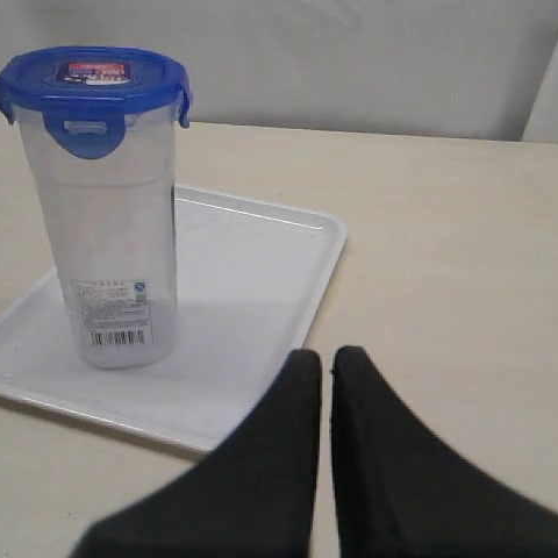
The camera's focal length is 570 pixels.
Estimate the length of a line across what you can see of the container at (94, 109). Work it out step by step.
True span: about 18.8 cm
Opposite edges: (91, 47), (91, 364)
Span in pixels = 364 - 47 = 317 px
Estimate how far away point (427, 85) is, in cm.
68.9
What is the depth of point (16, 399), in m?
0.33
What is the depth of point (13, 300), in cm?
40.8
